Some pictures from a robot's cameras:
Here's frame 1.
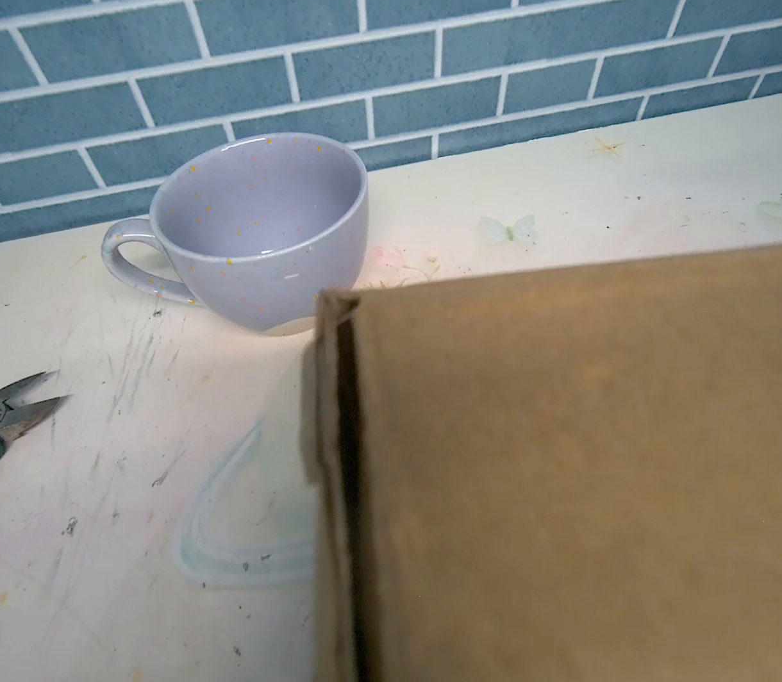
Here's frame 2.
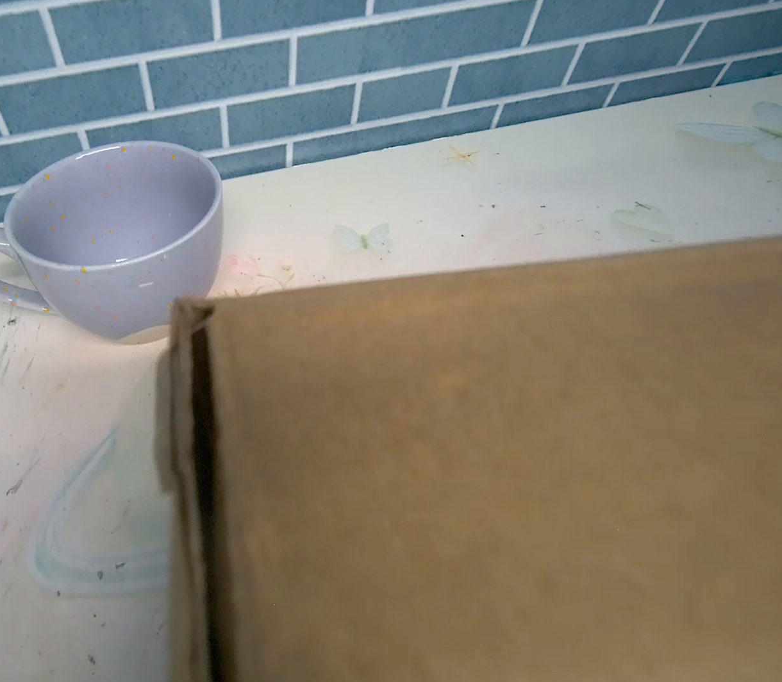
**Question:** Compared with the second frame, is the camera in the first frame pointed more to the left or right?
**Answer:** Left

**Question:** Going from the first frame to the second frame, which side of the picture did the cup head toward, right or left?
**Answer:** Left

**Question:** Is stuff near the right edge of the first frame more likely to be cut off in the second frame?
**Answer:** No

